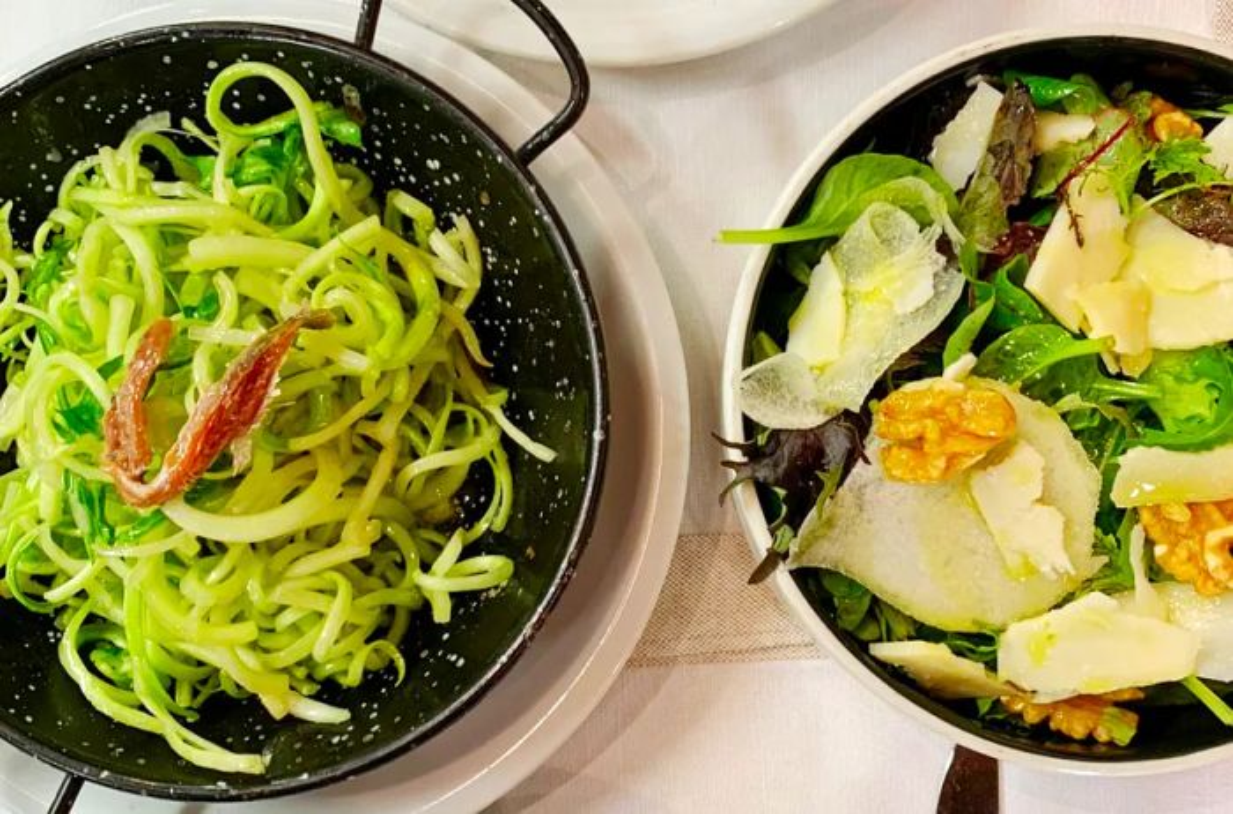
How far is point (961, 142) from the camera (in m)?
0.506
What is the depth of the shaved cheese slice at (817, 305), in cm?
49.9
